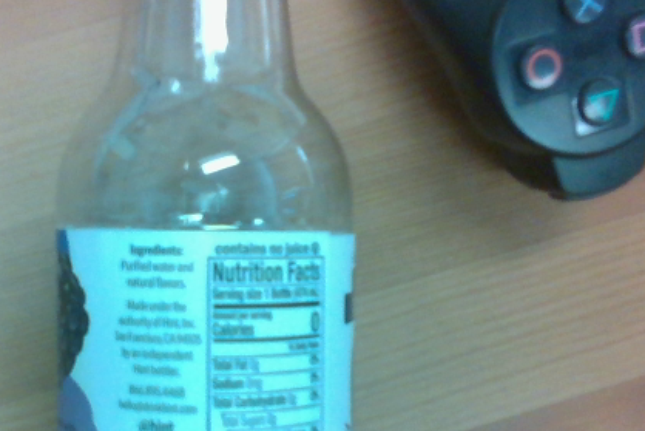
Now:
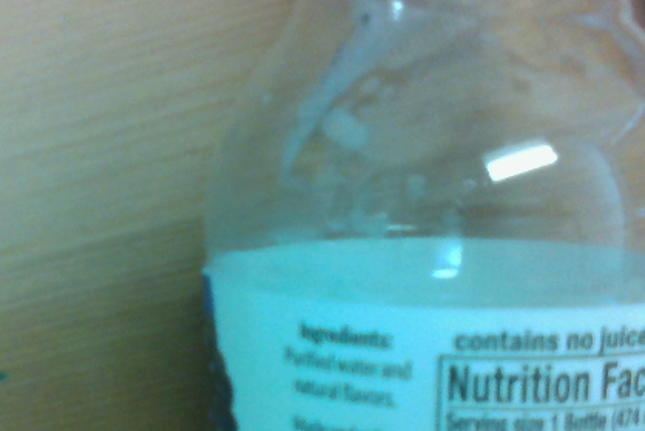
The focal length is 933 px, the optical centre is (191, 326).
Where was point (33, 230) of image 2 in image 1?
out of view
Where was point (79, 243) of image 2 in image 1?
out of view
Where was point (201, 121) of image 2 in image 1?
[40, 156]
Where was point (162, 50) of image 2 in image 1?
[12, 113]
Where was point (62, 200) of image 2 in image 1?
out of view
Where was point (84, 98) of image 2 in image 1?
out of view
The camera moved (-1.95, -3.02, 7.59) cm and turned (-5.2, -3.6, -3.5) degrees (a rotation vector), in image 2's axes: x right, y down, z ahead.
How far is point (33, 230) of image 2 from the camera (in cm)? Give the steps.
Match in image 1: out of view, so can't triangulate
Depth by eye ≈ 13.8 cm
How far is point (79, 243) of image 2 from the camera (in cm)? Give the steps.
Match in image 1: out of view, so can't triangulate
Depth by eye ≈ 13.9 cm
